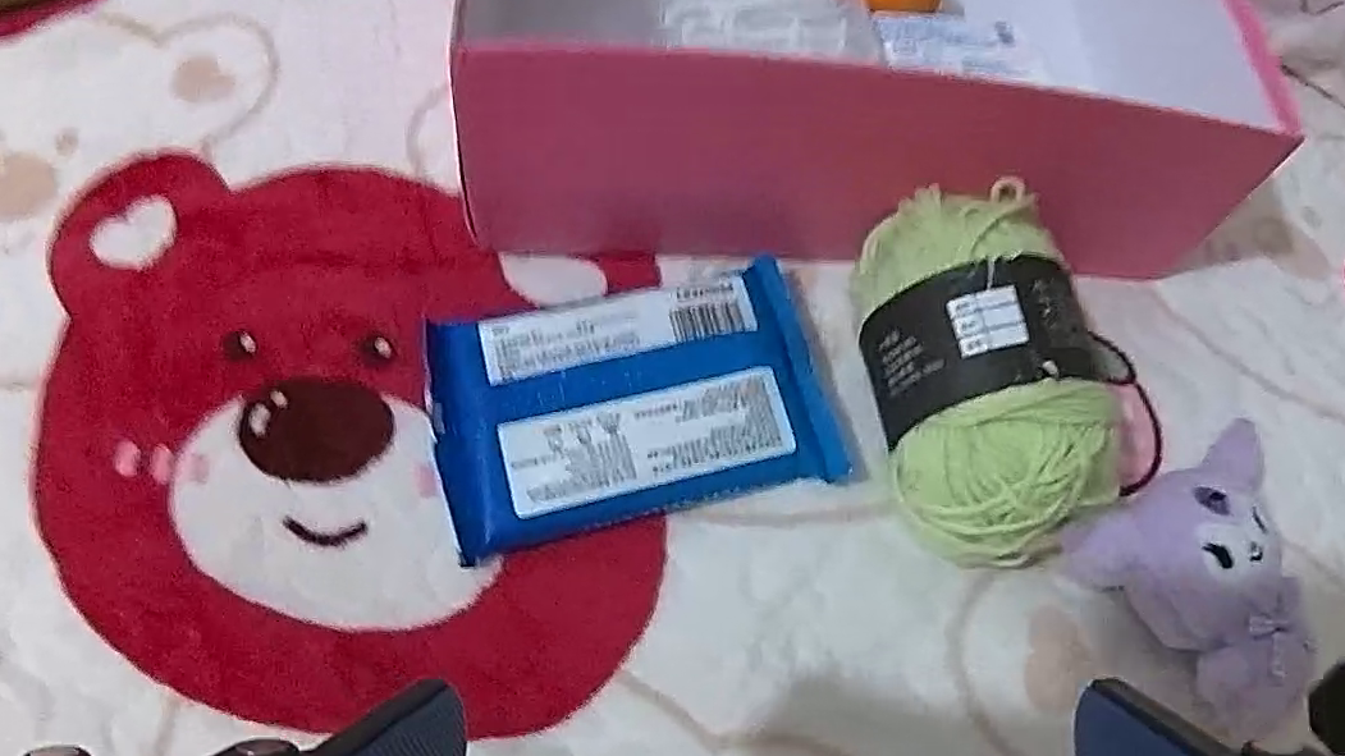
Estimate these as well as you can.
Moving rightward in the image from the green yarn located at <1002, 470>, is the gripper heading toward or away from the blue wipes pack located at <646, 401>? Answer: away from
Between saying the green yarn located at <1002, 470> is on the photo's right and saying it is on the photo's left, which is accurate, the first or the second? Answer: the first
